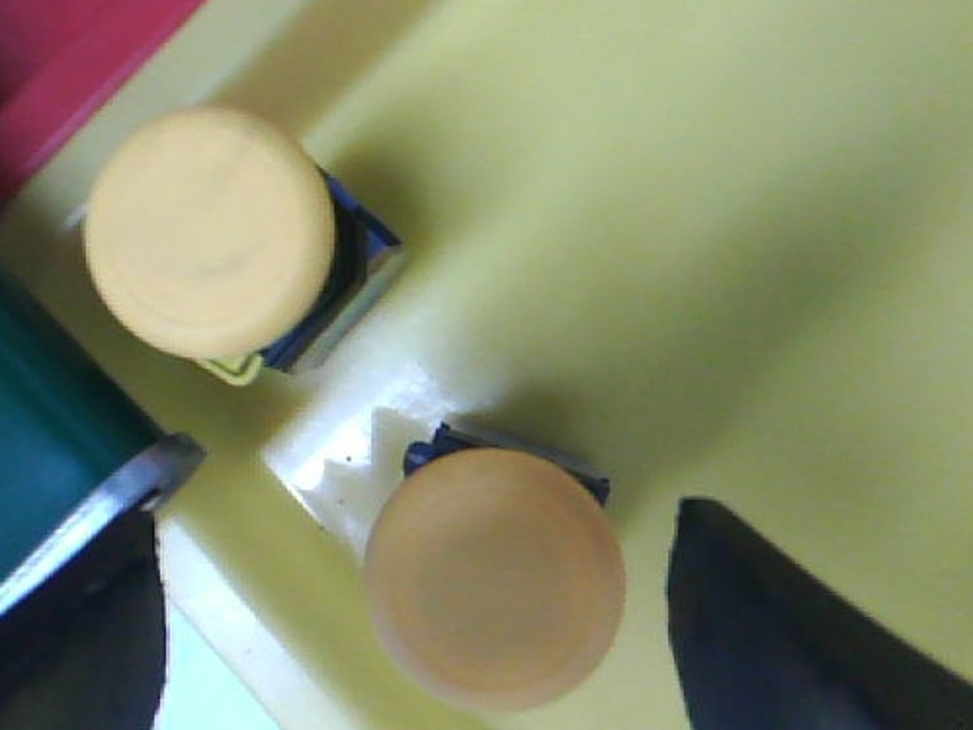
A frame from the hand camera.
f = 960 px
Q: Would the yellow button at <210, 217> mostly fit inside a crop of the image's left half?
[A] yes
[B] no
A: A
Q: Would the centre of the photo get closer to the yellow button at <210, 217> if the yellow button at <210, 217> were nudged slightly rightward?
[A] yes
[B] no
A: A
